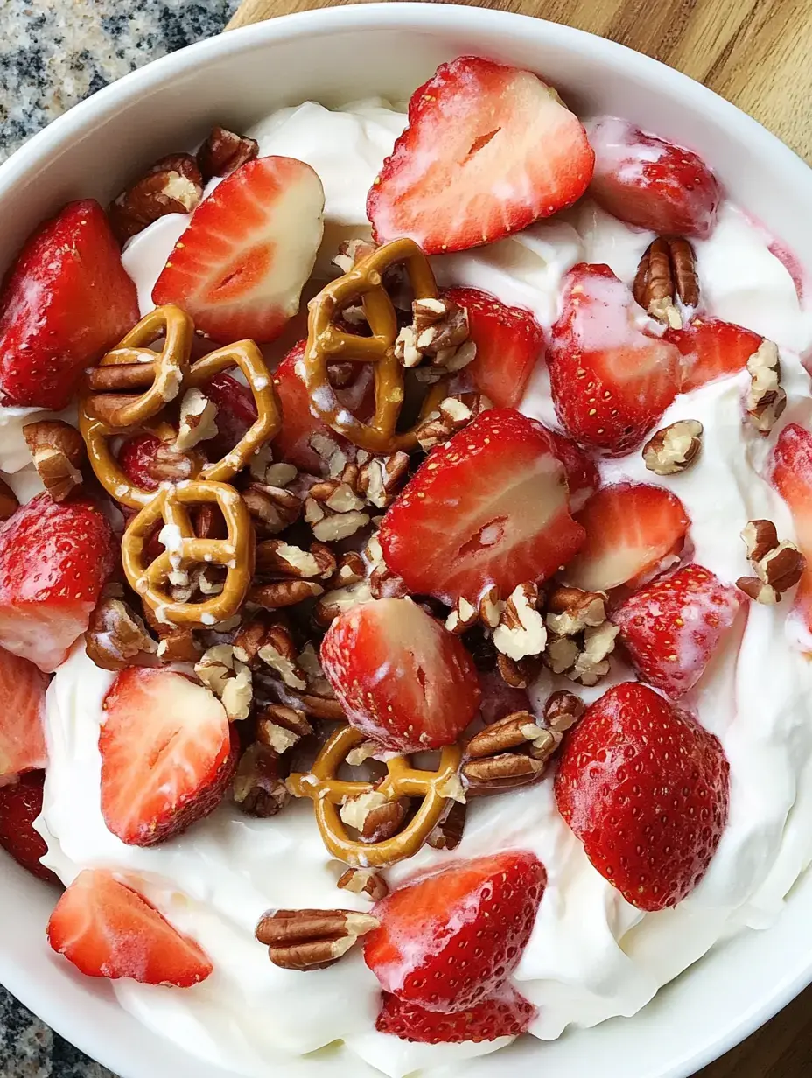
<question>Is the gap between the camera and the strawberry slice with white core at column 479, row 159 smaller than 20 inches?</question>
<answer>yes</answer>
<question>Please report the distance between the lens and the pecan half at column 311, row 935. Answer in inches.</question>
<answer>12.3 inches</answer>
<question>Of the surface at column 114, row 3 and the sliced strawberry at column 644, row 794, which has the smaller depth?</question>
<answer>the sliced strawberry at column 644, row 794</answer>
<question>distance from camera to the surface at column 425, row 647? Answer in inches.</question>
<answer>12.2 inches</answer>
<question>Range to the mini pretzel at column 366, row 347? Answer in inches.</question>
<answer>12.2 inches</answer>
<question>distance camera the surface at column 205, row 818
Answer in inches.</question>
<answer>12.8 inches</answer>
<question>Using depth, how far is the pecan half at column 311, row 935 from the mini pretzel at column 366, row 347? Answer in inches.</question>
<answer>4.0 inches</answer>
